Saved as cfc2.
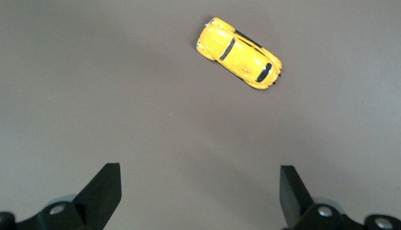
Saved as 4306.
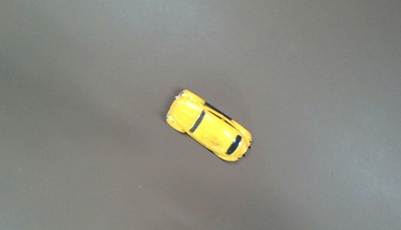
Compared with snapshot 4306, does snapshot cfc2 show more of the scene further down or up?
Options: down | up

down

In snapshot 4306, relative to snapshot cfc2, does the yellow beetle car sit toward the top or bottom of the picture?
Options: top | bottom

bottom

